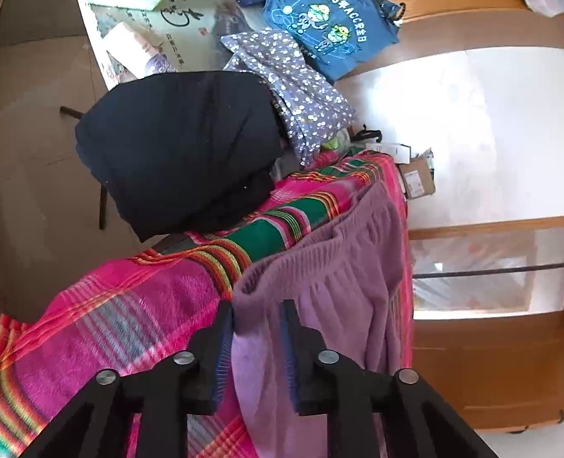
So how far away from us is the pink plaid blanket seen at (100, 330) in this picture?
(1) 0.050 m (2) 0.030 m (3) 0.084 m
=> 3
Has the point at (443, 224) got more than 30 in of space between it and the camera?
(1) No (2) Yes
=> 2
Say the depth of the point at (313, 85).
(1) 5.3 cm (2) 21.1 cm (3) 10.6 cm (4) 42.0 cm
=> 4
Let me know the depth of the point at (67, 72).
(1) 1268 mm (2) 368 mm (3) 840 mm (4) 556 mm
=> 4
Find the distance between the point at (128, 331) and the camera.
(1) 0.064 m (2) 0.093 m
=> 2
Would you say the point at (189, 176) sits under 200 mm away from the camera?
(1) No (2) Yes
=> 1
